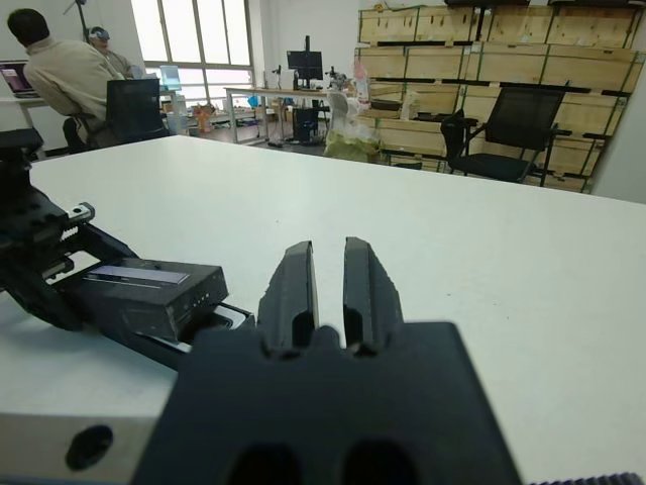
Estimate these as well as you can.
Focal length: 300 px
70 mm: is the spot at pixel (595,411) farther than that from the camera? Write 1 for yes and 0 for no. 1
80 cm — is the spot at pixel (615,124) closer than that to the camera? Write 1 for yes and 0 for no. 0
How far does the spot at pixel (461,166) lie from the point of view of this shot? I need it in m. 2.104 m
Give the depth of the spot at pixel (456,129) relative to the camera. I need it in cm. 210.2 cm
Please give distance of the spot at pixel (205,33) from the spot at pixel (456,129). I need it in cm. 397.5 cm
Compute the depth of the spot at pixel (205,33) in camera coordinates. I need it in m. 4.098 m
